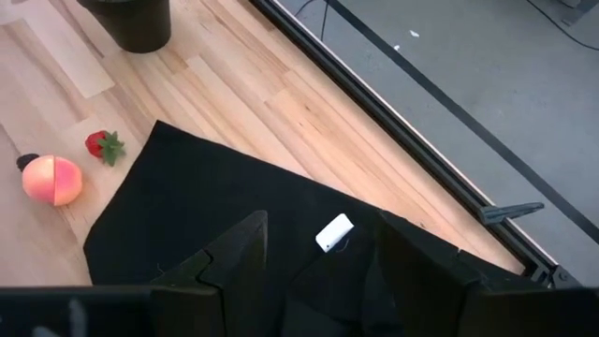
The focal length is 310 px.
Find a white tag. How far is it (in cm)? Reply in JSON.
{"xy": [338, 228], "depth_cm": 36.9}
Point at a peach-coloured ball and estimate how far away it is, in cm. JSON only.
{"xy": [52, 177], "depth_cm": 31.1}
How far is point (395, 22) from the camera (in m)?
1.78
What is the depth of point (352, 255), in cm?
35.4
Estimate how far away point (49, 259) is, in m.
0.32
